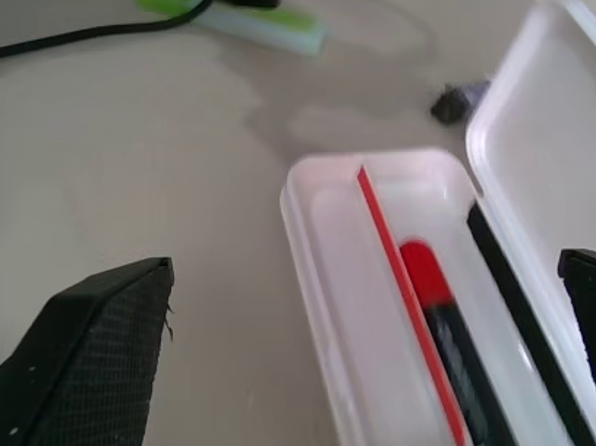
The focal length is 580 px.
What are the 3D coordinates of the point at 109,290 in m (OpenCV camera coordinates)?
(-0.026, 0.009, 0.080)

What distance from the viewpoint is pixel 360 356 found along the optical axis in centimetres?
21.9

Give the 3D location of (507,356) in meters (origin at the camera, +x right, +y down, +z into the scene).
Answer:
(0.084, 0.054, 0.228)

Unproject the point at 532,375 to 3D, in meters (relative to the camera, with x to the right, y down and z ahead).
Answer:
(0.093, 0.061, 0.225)

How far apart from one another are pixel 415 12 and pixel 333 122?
0.12m

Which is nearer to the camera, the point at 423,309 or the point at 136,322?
the point at 136,322

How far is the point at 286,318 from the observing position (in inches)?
9.04

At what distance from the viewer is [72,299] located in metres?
0.08

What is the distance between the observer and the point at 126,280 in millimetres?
86

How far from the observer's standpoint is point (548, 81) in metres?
0.22

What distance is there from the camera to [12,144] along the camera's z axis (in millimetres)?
265

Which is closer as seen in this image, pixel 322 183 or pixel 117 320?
pixel 117 320

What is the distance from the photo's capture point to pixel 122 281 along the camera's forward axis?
8.5cm

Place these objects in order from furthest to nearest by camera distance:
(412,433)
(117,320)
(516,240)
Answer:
(516,240) > (412,433) > (117,320)

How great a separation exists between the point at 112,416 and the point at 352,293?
0.17 meters

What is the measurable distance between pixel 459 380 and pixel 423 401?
15 mm

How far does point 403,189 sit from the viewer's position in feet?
0.89

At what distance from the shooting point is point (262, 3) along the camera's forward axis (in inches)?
8.44

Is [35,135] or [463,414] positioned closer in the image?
[463,414]

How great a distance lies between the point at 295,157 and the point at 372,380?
0.12 m

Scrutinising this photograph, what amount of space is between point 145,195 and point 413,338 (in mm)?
130

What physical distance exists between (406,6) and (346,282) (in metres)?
0.21

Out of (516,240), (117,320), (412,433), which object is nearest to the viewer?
(117,320)
